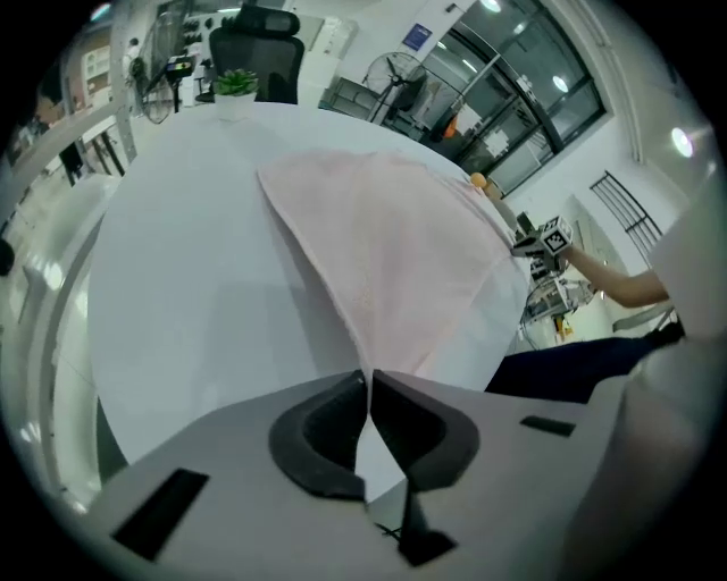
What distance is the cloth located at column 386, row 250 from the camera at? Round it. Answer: ~18 centimetres
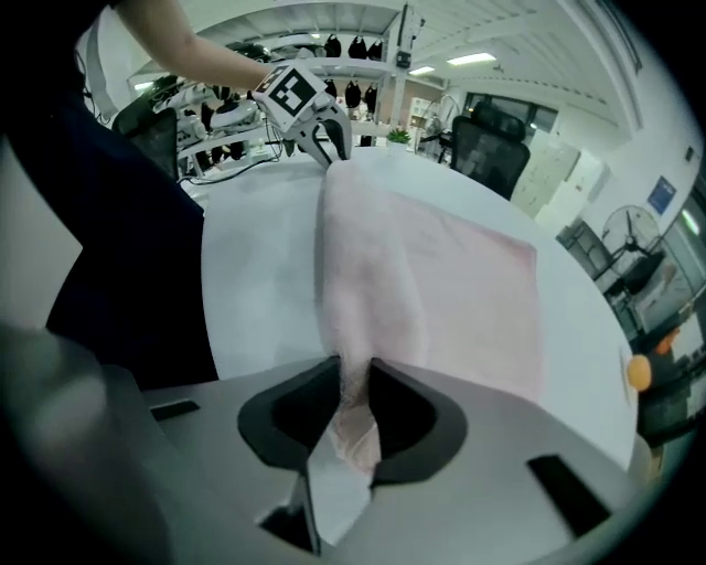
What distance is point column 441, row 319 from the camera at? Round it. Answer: ~13 centimetres
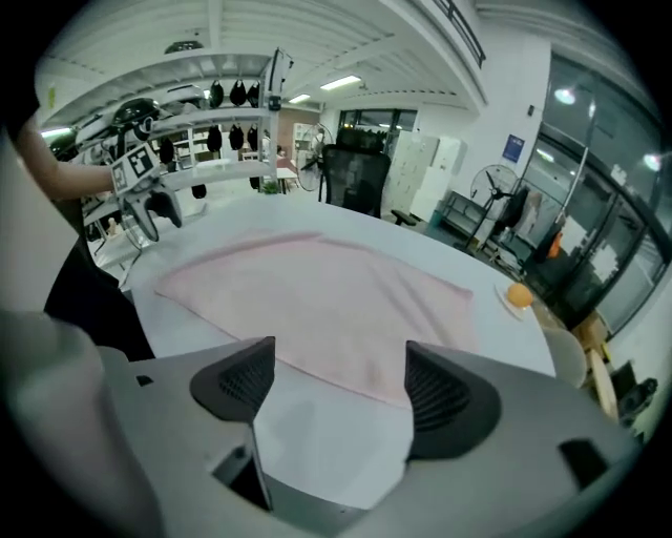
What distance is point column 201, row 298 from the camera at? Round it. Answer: ~23 centimetres
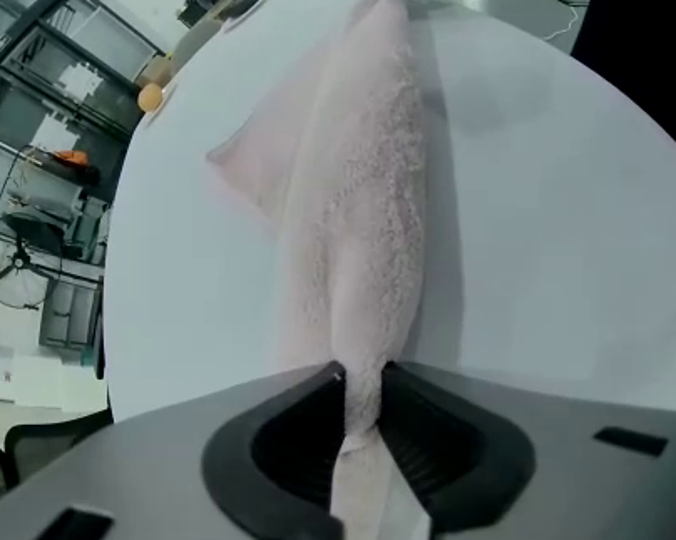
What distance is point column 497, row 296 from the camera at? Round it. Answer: ~11 centimetres
